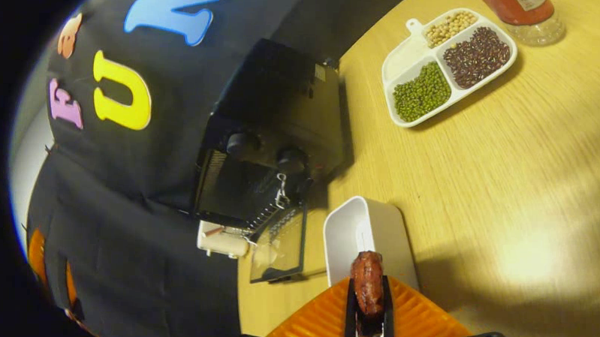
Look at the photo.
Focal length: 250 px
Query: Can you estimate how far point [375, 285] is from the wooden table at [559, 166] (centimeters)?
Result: Straight line: 13.9 cm.
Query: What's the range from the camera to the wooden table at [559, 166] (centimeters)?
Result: It's roughly 8.1 cm from the lens.
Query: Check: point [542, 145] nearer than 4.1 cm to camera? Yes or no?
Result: no
